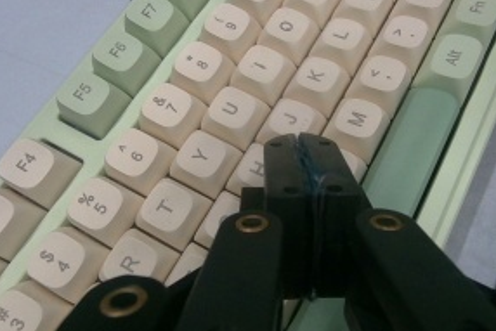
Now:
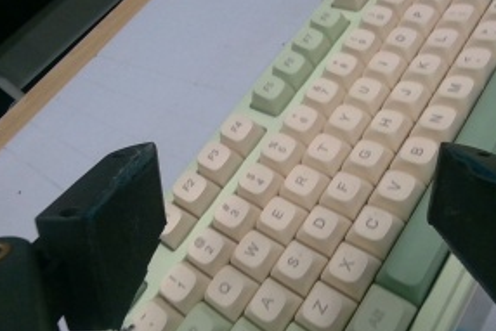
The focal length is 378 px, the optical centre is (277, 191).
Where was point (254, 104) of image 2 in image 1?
[63, 117]
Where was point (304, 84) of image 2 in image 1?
[142, 88]
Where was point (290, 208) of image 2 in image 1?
hidden
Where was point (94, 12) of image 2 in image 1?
out of view
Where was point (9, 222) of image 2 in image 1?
out of view
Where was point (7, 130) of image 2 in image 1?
out of view
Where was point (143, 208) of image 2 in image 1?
on the gripper
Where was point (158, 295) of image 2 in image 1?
out of view
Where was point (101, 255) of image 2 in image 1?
on the gripper
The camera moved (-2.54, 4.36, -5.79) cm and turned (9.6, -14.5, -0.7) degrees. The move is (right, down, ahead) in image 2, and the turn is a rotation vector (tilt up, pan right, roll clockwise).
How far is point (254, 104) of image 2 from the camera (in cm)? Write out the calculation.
In image 1: (63, 117)
Lens distortion: small
Without the rotation = (63, 117) rotated by (-9.6, 14.5, 0.7) degrees = (179, 184)
Parallax in y = 184 - 104 = 80 px
Pixels from centre = 184 - 191 = -7 px
Depth = (focal length * move down - pixels from centre * move ahead) / parallax = (378 * 4.36 - (-7) * (-5.79)) / 80 = (1648.08 - 40.53) / 80 = 1607.55 / 80 = 20.1 cm
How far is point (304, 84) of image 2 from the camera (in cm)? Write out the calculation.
In image 1: (142, 88)
Lens distortion: small
Without the rotation = (142, 88) rotated by (-9.6, 14.5, 0.7) degrees = (246, 157)
Parallax in y = 157 - 84 = 73 px
Pixels from centre = 157 - 191 = -34 px
Depth = (focal length * move down - pixels from centre * move ahead) / parallax = (378 * 4.36 - (-34) * (-5.79)) / 73 = (1648.08 - 196.86) / 73 = 1451.22 / 73 = 19.9 cm
